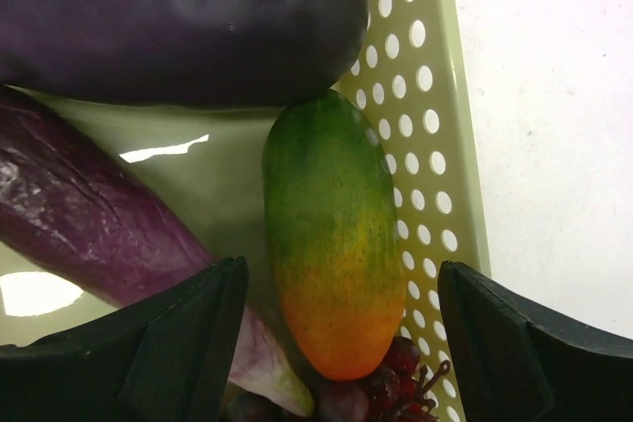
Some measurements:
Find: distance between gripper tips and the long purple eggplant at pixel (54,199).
0.095 meters
